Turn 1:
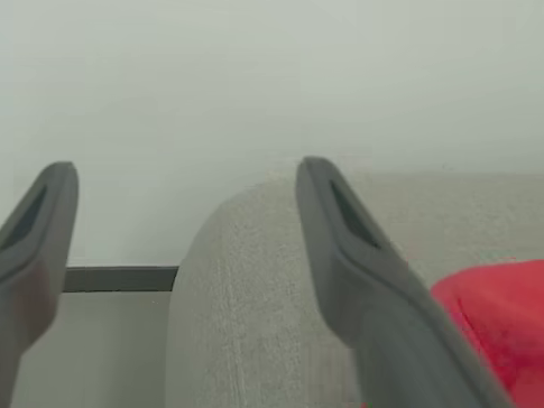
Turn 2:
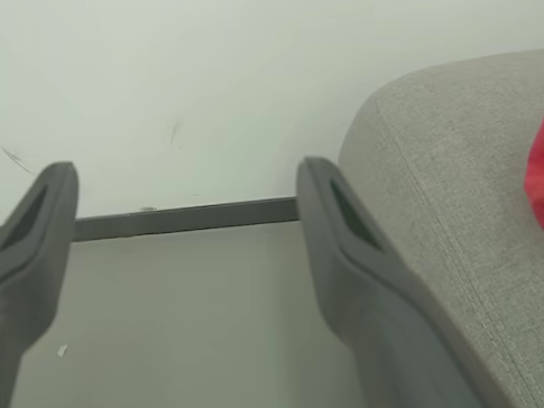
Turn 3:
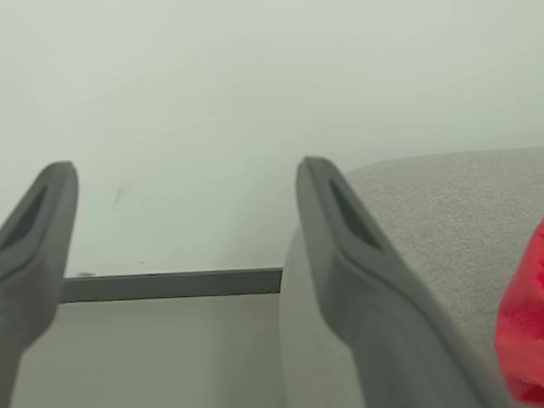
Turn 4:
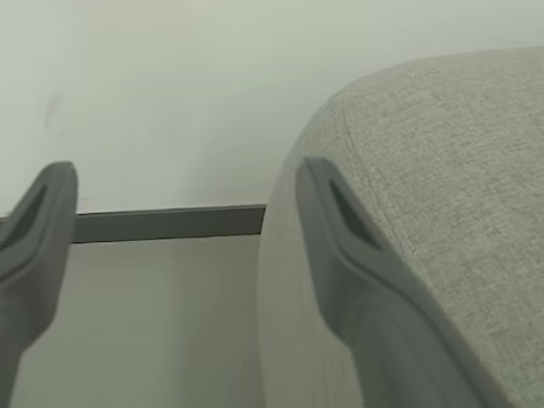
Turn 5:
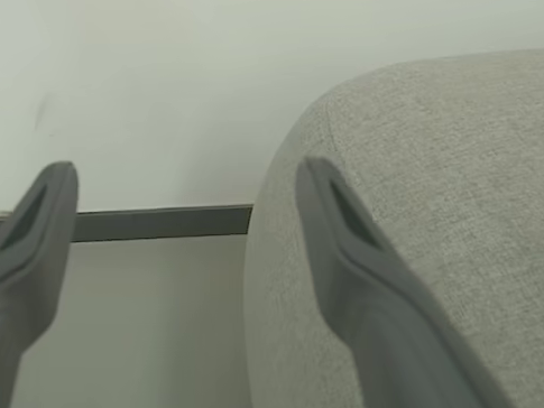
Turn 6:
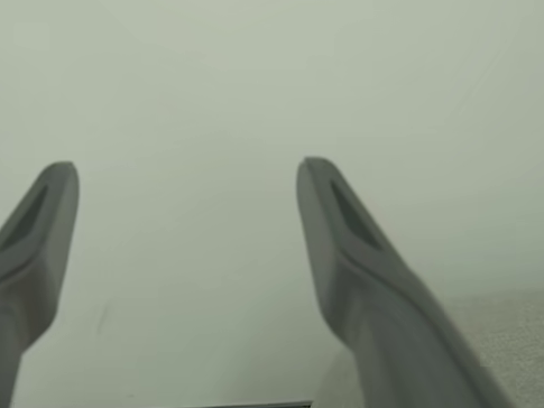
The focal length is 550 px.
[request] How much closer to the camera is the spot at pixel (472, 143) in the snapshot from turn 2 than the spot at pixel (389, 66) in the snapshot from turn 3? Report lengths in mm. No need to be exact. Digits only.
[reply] 277
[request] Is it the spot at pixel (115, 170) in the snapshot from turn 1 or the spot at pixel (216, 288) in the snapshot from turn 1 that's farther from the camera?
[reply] spot at pixel (115, 170) in the snapshot from turn 1
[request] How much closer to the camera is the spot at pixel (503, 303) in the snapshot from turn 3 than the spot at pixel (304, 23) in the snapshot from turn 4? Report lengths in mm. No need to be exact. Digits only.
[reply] 212
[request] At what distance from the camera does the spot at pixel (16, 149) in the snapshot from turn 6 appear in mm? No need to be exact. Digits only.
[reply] 539
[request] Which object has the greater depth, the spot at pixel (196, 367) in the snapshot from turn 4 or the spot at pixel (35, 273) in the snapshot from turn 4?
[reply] spot at pixel (196, 367) in the snapshot from turn 4
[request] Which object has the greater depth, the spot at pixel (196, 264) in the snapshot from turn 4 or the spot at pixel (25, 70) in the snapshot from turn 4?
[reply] spot at pixel (196, 264) in the snapshot from turn 4
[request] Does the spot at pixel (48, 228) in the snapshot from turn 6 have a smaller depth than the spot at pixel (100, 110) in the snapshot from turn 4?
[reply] Yes
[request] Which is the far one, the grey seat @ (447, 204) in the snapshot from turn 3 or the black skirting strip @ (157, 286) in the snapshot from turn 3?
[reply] black skirting strip
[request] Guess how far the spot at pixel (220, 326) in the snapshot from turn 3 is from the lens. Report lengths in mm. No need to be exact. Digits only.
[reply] 806
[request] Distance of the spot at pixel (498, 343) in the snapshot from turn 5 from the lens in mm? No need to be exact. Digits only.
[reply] 189
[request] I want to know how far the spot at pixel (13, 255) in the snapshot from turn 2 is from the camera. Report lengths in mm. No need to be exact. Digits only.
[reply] 78
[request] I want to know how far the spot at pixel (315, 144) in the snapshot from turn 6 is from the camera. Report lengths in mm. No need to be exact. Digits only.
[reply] 583
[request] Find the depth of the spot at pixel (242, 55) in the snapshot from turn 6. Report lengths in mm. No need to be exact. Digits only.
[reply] 534
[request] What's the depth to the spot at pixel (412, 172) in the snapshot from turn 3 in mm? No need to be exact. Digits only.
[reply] 486
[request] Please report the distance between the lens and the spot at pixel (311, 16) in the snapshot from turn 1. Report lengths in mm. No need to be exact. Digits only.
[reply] 583
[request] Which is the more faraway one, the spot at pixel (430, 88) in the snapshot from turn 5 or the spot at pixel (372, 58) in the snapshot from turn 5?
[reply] spot at pixel (372, 58) in the snapshot from turn 5
